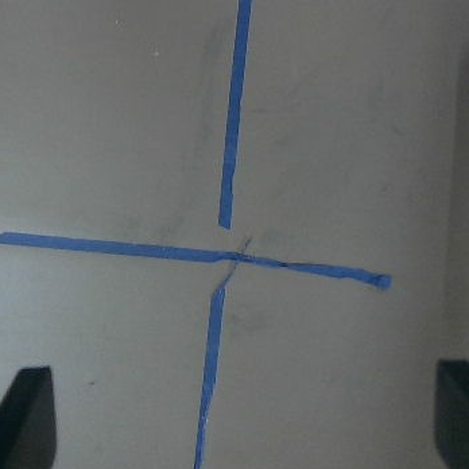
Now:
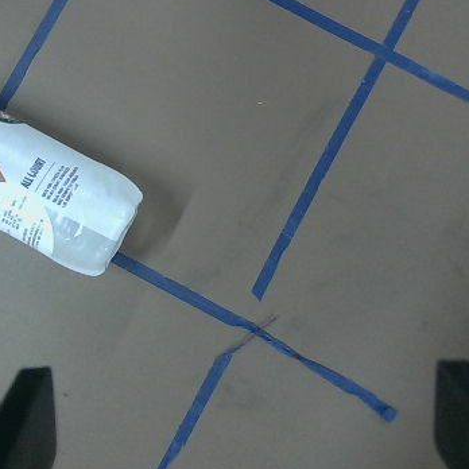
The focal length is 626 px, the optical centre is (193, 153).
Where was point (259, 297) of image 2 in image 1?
[227, 226]
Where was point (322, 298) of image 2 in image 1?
[283, 204]
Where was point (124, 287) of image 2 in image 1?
[104, 268]
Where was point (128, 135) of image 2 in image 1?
[50, 132]
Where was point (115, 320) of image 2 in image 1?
[107, 300]
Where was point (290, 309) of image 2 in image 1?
[258, 226]
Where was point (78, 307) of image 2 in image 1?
[71, 303]
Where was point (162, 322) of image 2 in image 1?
[150, 285]
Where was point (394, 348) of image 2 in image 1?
[364, 222]
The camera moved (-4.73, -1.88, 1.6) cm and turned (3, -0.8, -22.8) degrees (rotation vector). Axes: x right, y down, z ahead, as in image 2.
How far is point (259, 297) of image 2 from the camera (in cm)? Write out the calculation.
Match in image 1: (227, 226)
Lens distortion: small
With the camera's turn undone = (227, 226) rotated by (-3, 0.8, 22.8) degrees = (198, 268)
Parallax in x = 198 - 259 = -61 px
Pixels from centre = 198 - 193 = 5 px
Depth = (focal length * move right - pixels from centre * move ahead) / parallax = (626 * (-4.73) - 5 * 1.6) / (-61) = (-2960.98 - 8) / (-61) = -2968.98 / (-61) = 48.7 cm
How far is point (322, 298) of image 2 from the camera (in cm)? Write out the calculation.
Match in image 1: (283, 204)
Lens distortion: small
With the camera's turn undone = (283, 204) rotated by (-3, 0.8, 22.8) degrees = (259, 269)
Parallax in x = 259 - 322 = -63 px
Pixels from centre = 259 - 193 = 66 px
Depth = (focal length * move right - pixels from centre * move ahead) / parallax = (626 * (-4.73) - 66 * 1.6) / (-63) = (-2960.98 - 105.6) / (-63) = -3066.58 / (-63) = 48.7 cm
